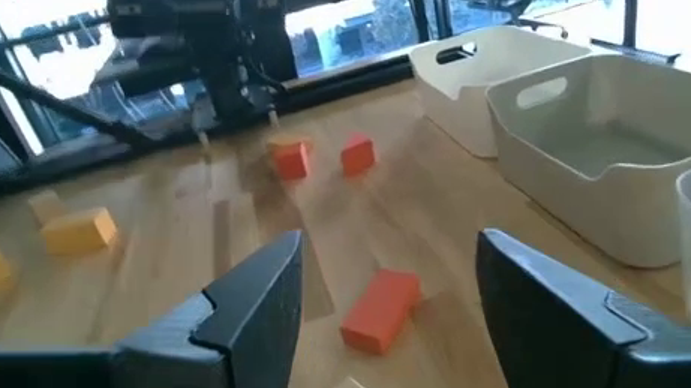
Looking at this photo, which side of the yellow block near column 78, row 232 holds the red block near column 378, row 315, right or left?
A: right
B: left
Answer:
A: right
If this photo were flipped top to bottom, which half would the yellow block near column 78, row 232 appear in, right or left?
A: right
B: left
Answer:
B: left
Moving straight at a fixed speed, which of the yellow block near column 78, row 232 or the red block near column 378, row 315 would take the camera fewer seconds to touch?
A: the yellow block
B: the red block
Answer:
B: the red block
